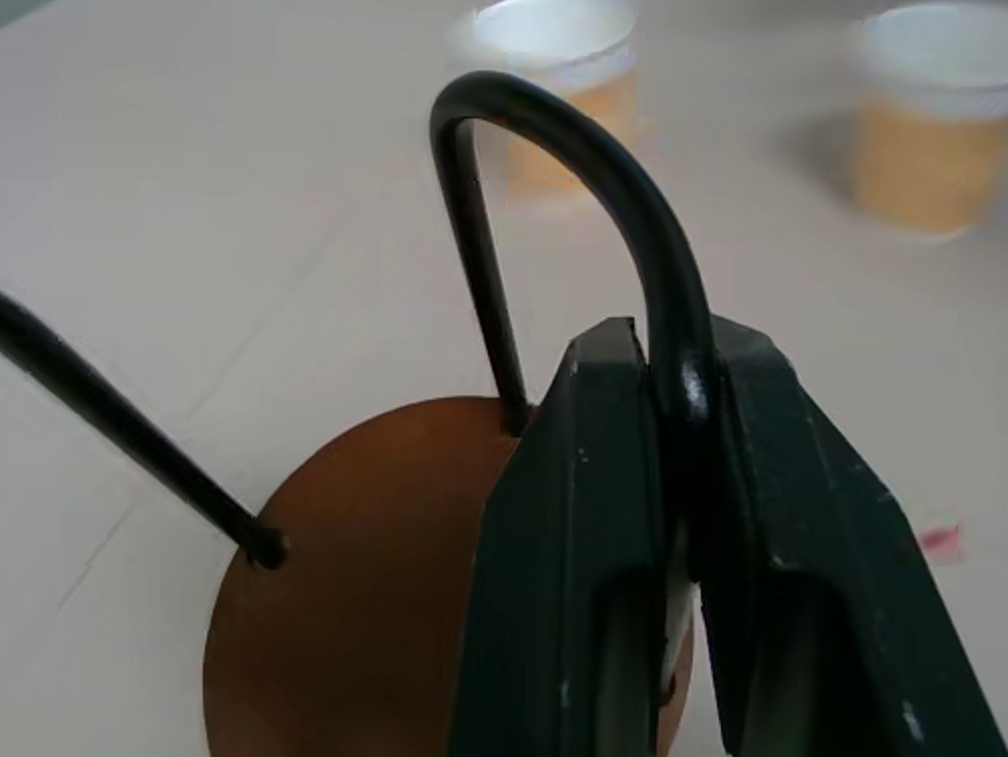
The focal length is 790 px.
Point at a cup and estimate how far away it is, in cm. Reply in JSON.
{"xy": [958, 71], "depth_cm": 30.4}
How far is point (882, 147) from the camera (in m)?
0.33
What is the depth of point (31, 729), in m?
0.23
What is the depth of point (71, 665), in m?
0.24
